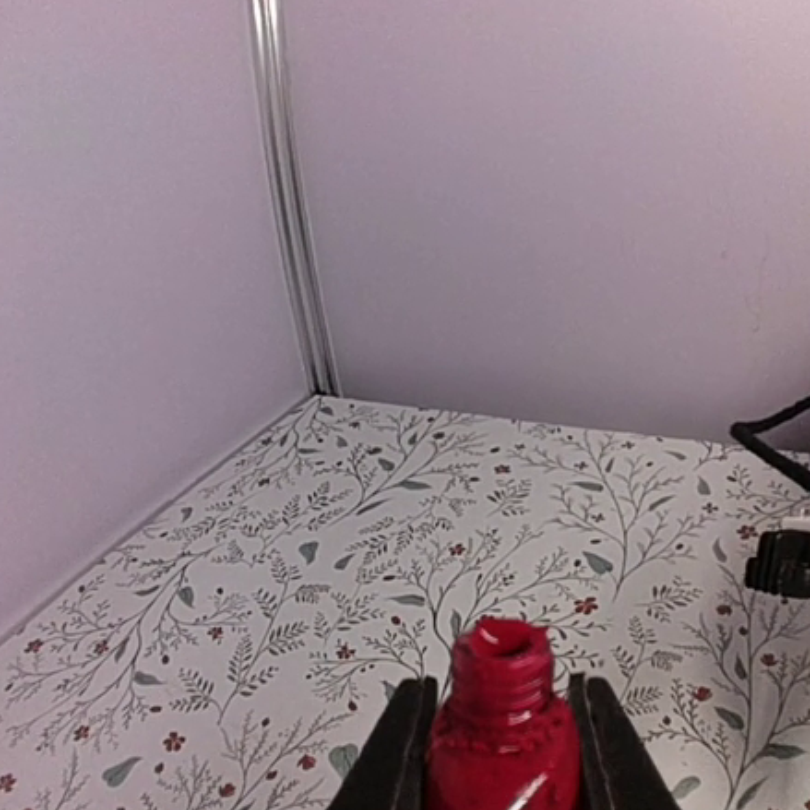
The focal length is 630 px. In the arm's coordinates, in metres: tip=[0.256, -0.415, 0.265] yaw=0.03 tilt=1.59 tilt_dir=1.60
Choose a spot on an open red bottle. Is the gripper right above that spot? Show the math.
Open red bottle: at (502, 748)
Spot straight below the gripper: below the image
Gap right in the image ≈ 0.001 m
Gap up in the image ≈ -0.021 m, after correcting for the viewing angle (in raw pixels, the point is above the landing spot)
Image right, in the arm's axes = (cos(yaw), sin(yaw)) = (cos(0.03), sin(0.03)) = (1.000, 0.030)
Image up, in the arm's axes = (-sin(yaw), cos(yaw)) = (-0.030, 1.000)
Move = gap right × image right + gap up × image up = 0.001 × (1.000, 0.030) + (-0.021) × (-0.030, 1.000) = (0.002, -0.021) m
Target = tip + move = (0.256, -0.415) + (0.002, -0.021) = (0.258, -0.436) m
Distance to move = √(0.002² + (-0.021)²) = 0.021 m
Lined up (within 0.02 m)? 0.021 ≥ 0.02, so no
